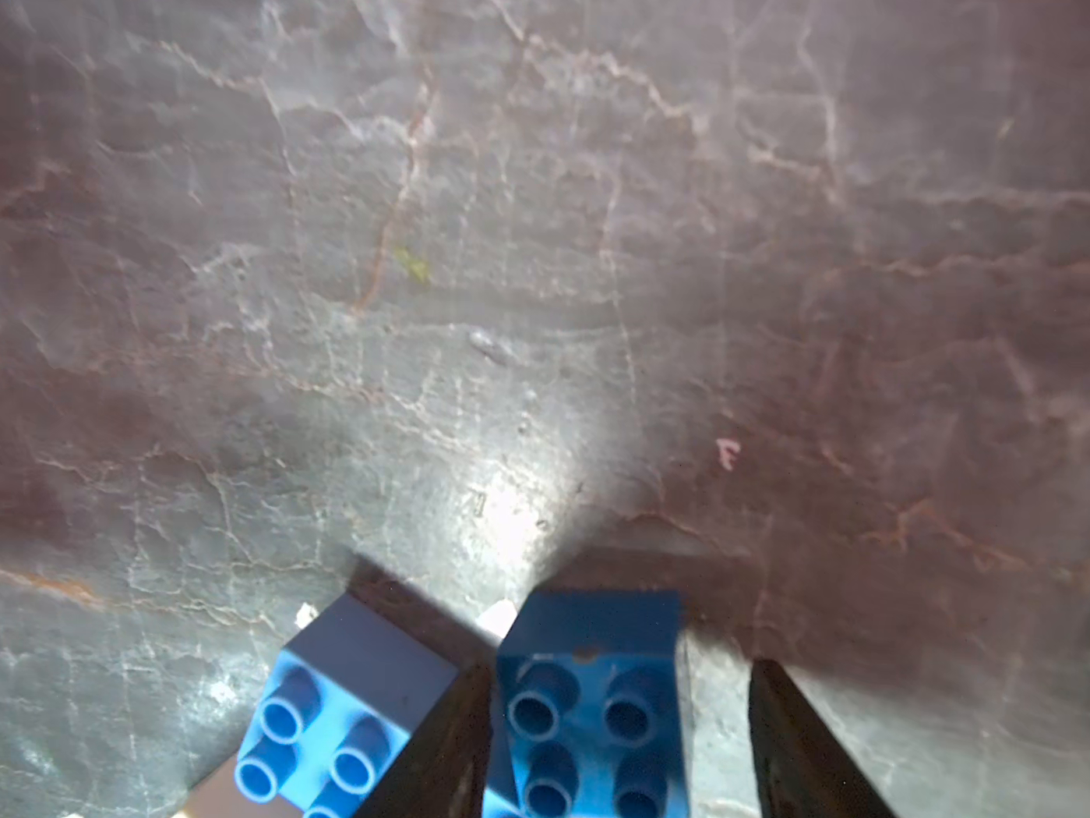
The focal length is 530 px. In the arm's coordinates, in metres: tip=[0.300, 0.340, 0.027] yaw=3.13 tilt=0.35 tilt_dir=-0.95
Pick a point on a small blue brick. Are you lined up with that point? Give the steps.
Small blue brick: pixel (594, 712)
Going straight down, the gripper lands at: (615, 699)
Gap right in the picture ≈ -0.003 m
Gap up in the picture ≈ 0.002 m
Picture right, in the arm's axes = (cos(yaw), sin(yaw)) = (cos(3.13), sin(3.13)) = (-1.000, 0.012)
Picture up, in the arm's axes = (-sin(yaw), cos(yaw)) = (-0.012, -1.000)
Move = gap right × picture right + gap up × picture up = -0.003 × (-1.000, 0.012) + 0.002 × (-0.012, -1.000) = (0.003, -0.002) m
New position = tip + move = (0.300, 0.340) + (0.003, -0.002) = (0.303, 0.338) m
Length of the move = √(0.003² + (-0.002)²) = 0.004 m
Lined up (within 0.02 m)? 0.004 < 0.02, so yes
